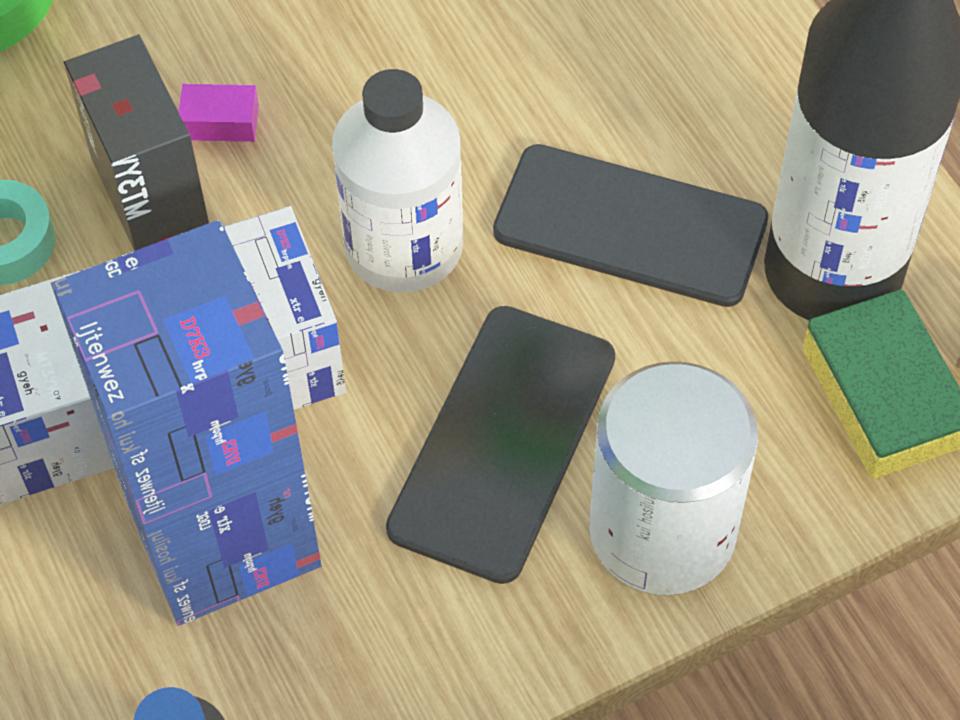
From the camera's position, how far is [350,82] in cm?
119.3

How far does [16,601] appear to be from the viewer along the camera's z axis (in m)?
1.028

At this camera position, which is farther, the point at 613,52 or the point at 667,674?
the point at 613,52

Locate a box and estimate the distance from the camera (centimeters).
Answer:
[137,142], 106.3 centimeters

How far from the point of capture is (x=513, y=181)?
114.6 cm

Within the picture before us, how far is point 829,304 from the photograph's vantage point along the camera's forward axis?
108.8cm

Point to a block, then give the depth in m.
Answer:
(219,112), 1.161 m

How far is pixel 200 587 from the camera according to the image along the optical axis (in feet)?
3.268

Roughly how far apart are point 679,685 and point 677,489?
77.4 centimetres

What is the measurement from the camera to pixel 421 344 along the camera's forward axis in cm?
110.2

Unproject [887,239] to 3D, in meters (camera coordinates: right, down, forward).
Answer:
(0.204, -0.060, 1.038)

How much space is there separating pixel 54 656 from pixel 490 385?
260 millimetres

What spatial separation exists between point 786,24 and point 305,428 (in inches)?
15.00

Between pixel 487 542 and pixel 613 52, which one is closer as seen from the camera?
pixel 487 542

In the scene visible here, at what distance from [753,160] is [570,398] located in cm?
19.1

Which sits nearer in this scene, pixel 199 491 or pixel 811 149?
pixel 199 491

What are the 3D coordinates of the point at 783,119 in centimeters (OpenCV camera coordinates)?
(17.3, -13.7, 117.6)

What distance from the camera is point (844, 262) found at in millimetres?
1053

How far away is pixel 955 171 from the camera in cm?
193.4
